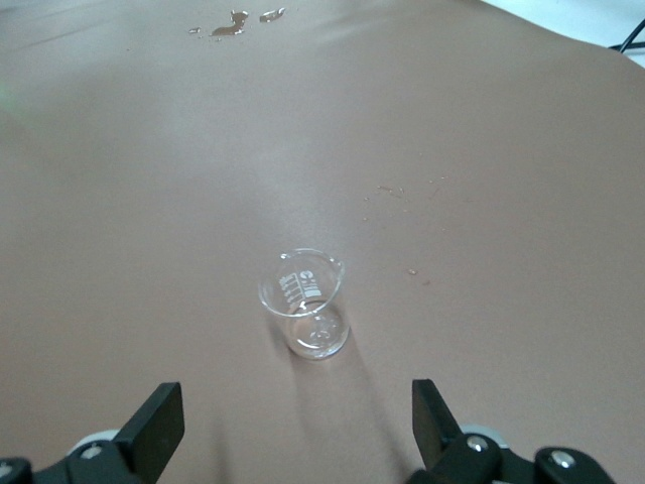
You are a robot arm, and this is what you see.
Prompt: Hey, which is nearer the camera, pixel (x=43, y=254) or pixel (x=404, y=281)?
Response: That would be pixel (x=404, y=281).

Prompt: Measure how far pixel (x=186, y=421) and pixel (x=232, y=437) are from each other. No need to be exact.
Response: Straight line: 33 millimeters.

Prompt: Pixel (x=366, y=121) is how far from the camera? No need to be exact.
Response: Somewhere near 421 millimeters.

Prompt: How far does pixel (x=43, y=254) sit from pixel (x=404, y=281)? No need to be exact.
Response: Somewhere around 336 millimeters.

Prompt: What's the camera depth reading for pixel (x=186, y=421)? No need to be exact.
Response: Roughly 241 millimeters from the viewpoint.

